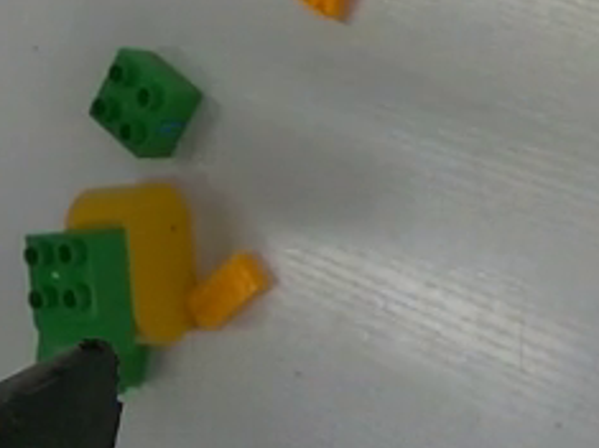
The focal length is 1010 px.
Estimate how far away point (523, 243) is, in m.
0.346
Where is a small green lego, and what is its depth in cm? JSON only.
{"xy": [146, 103], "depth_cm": 38.1}
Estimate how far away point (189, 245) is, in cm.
40.3
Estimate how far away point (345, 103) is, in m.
0.370
